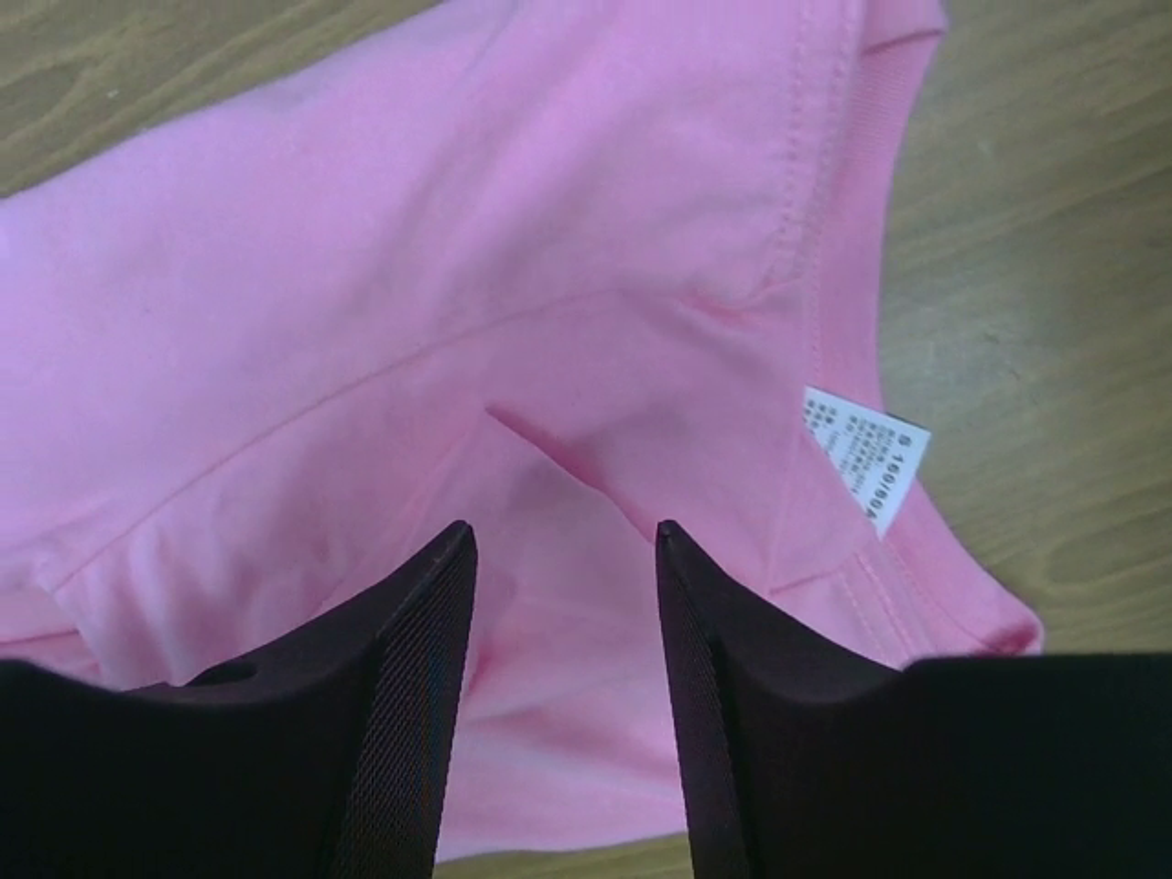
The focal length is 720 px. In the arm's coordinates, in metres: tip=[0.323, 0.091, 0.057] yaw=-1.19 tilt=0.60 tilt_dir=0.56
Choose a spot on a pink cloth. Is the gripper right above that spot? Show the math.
Pink cloth: at (519, 270)
Spot straight below the gripper: (584, 482)
Error right in the picture ≈ -0.012 m
Error up in the picture ≈ 0.053 m
Picture right, in the arm's axes = (cos(yaw), sin(yaw)) = (cos(-1.19), sin(-1.19)) = (0.372, -0.928)
Picture up, in the arm's axes = (-sin(yaw), cos(yaw)) = (0.928, 0.372)
Move = error right * picture right + error up * picture up = -0.012 * (0.372, -0.928) + 0.053 * (0.928, 0.372) = (0.045, 0.031) m
Goal = tip + move = (0.323, 0.091) + (0.045, 0.031) = (0.368, 0.122) m
Length of the move = sqrt(0.045^2 + 0.031^2) = 0.055 m
Lined up (within 0.02 m)? 0.055 >= 0.02, so no
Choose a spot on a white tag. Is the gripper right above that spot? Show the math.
White tag: at (876, 449)
Spot straight below the gripper: (584, 482)
Error right in the picture ≈ 0.071 m
Error up in the picture ≈ 0.009 m
Picture right, in the arm's axes = (cos(yaw), sin(yaw)) = (cos(-1.19), sin(-1.19)) = (0.372, -0.928)
Picture up, in the arm's axes = (-sin(yaw), cos(yaw)) = (0.928, 0.372)
Move = error right * picture right + error up * picture up = 0.071 * (0.372, -0.928) + 0.009 * (0.928, 0.372) = (0.035, -0.063) m
Goal = tip + move = (0.323, 0.091) + (0.035, -0.063) = (0.358, 0.028) m
Length of the move = sqrt(0.035^2 + (-0.063)^2) = 0.072 m
Lined up (within 0.02 m)? 0.072 >= 0.02, so no
